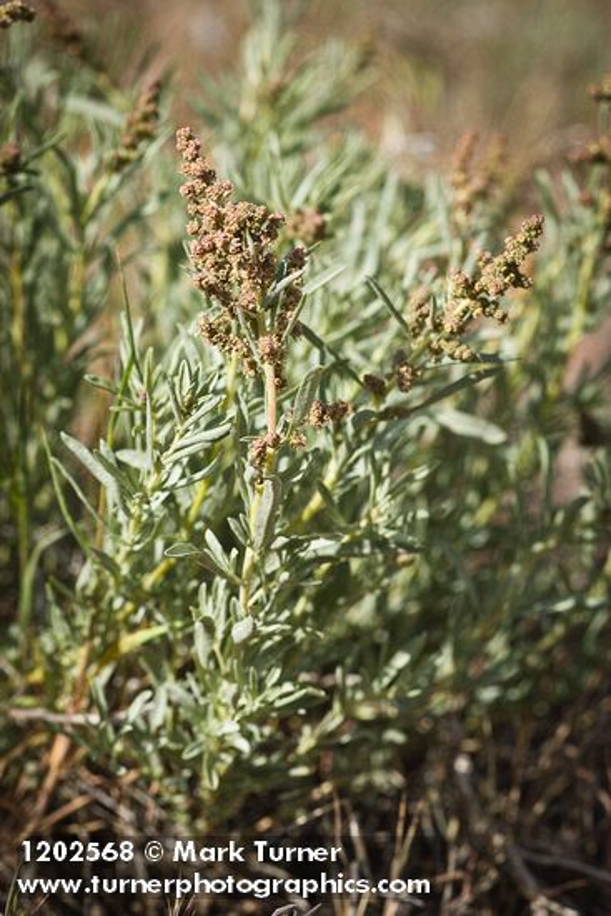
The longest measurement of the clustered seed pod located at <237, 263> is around 0.09 m.
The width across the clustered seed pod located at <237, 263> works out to 0.04 m.
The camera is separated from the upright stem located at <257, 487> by 0.42 m.
